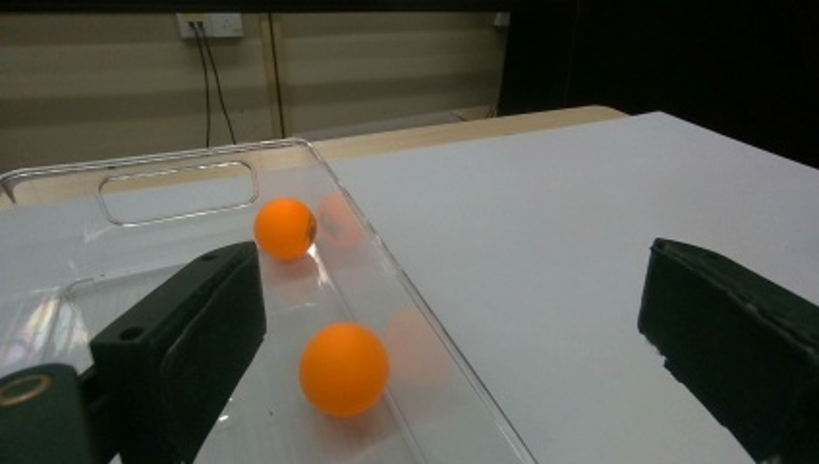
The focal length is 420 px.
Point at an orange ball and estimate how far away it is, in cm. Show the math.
Position in the image: (344, 364)
Endpoints: (343, 323), (343, 416)
Size in the image = 416 - 323 = 93 px
Real size ≈ 4.0 cm
Distance from the camera = focal length × real size / size in the image = 420 × 4.0 / 93 = 18.1 cm
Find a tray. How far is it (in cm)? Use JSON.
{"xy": [145, 209], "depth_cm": 33.4}
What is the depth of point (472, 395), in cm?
21.4
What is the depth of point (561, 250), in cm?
32.4
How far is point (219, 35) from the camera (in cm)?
123.5
